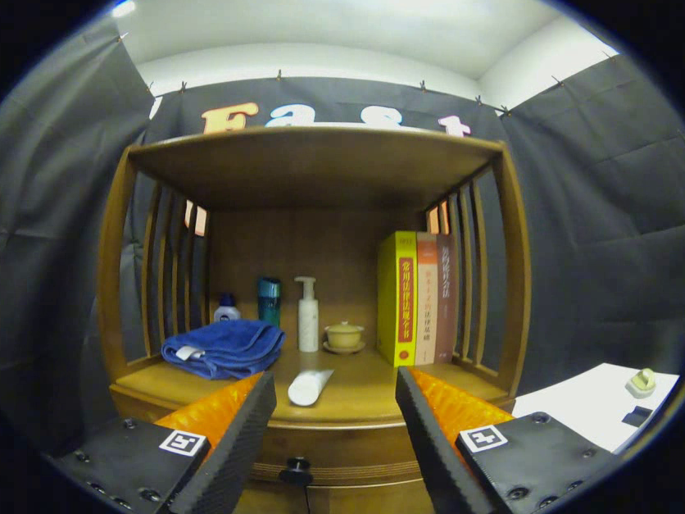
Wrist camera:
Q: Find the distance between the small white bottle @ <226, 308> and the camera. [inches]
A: roughly 24.1 inches
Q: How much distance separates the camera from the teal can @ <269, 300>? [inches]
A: roughly 24.6 inches
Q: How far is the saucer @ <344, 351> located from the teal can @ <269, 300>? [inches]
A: roughly 9.0 inches
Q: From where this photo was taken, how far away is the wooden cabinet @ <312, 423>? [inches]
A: roughly 10.4 inches
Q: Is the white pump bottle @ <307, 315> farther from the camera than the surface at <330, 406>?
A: yep
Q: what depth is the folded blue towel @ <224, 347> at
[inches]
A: roughly 15.6 inches
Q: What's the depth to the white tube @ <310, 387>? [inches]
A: roughly 12.5 inches
